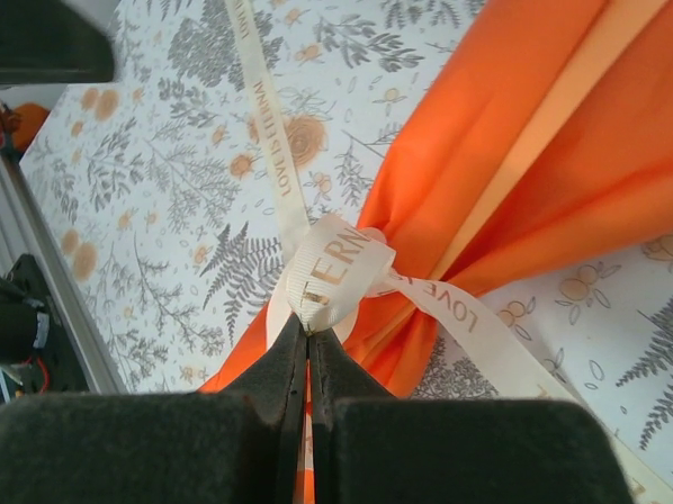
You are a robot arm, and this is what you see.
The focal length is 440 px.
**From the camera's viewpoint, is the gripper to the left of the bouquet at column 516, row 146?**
Yes

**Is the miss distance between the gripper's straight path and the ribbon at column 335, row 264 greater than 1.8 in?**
No

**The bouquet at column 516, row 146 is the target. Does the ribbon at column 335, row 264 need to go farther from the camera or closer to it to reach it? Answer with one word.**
Farther

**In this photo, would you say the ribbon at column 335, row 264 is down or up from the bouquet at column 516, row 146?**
Down

